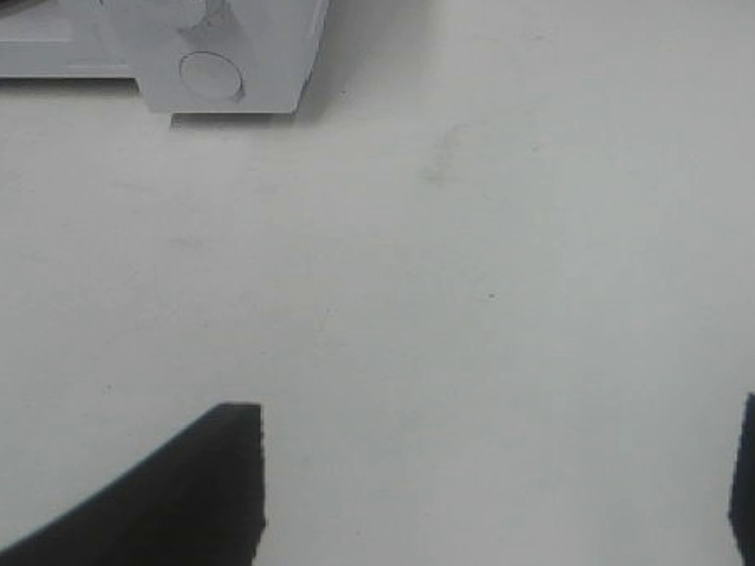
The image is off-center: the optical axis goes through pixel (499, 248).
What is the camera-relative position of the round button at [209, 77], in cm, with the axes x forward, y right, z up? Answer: (49.4, -17.2, 9.9)
